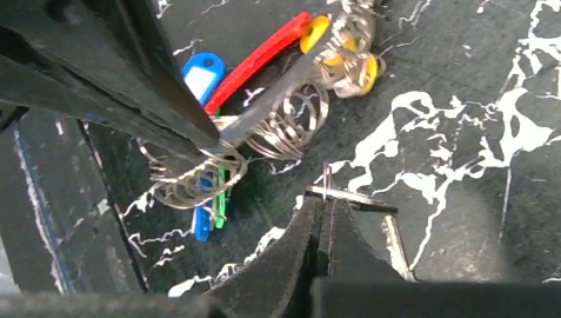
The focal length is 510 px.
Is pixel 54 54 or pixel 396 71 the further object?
pixel 396 71

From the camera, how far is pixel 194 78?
309 mm

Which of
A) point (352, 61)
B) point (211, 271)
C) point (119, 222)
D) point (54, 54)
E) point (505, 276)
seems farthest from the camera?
point (119, 222)

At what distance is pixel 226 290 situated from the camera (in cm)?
8.3

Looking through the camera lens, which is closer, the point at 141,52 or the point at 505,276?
the point at 141,52

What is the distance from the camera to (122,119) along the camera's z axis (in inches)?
7.28

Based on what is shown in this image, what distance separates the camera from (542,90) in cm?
20.5

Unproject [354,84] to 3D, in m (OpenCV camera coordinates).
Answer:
(0.036, -0.036, 0.244)

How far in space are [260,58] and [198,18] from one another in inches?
2.67

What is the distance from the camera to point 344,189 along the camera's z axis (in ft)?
0.850

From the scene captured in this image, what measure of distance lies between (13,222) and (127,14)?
291mm

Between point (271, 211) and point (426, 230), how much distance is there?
9.0cm

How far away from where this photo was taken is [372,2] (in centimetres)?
24.9

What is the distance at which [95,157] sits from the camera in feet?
1.248

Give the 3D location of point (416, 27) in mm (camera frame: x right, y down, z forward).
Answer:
(66, -64, 240)

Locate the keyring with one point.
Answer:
(267, 124)

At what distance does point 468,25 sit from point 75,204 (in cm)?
29.9

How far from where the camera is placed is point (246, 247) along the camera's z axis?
294 millimetres
